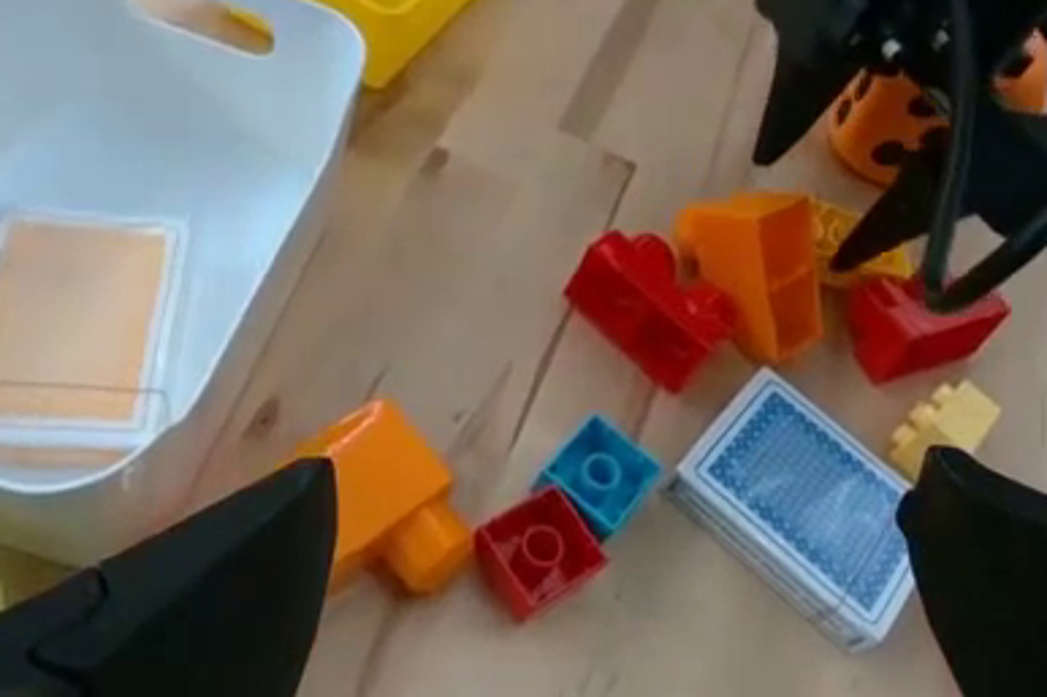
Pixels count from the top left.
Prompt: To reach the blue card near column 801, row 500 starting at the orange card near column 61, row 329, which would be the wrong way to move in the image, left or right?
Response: Left

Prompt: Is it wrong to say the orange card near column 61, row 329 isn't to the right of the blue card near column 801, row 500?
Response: No

